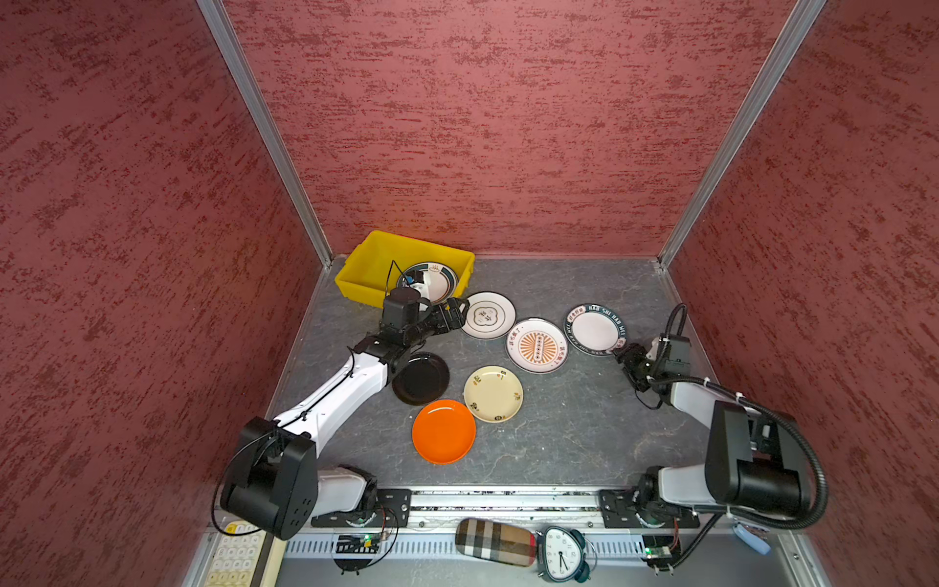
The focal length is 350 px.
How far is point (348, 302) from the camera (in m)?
1.120
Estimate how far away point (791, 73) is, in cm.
79.7
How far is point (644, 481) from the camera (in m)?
0.687
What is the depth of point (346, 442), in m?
0.845
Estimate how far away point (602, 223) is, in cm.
117.4
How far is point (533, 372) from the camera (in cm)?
96.1
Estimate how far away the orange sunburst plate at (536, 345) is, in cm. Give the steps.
Endpoints: (505, 345), (568, 345)
Real span ~ 17.9 cm
Span in the image = 568 - 505 = 63 px
Distance from the camera = focal length * real span / span in the image = 350 * 17.9 / 63 = 99.4 cm
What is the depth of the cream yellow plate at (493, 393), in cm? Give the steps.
Endpoints: (493, 364), (493, 422)
Real span ~ 14.9 cm
Span in the image = 422 - 364 = 58 px
Distance from the camera = focal length * real span / span in the image = 350 * 14.9 / 58 = 89.9 cm
